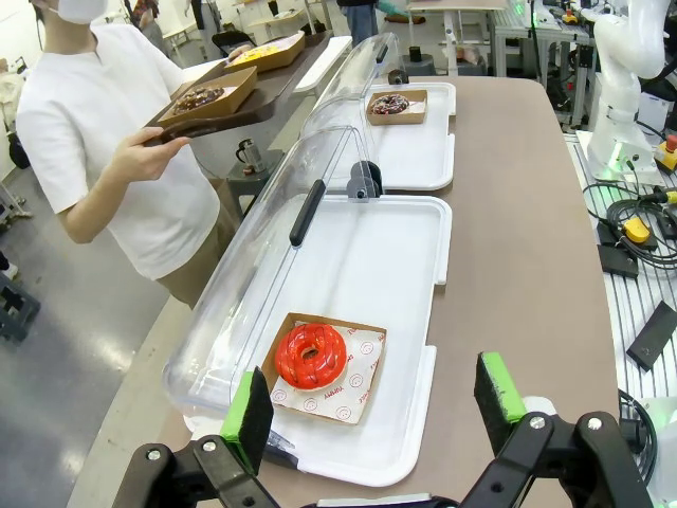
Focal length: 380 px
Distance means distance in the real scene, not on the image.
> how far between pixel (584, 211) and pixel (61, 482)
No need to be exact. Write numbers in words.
Two hundred seventeen centimetres
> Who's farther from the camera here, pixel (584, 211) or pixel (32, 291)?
Pixel (32, 291)
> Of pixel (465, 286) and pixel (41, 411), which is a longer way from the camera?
Pixel (41, 411)
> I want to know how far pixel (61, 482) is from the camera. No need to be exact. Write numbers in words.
One hundred twenty-four centimetres
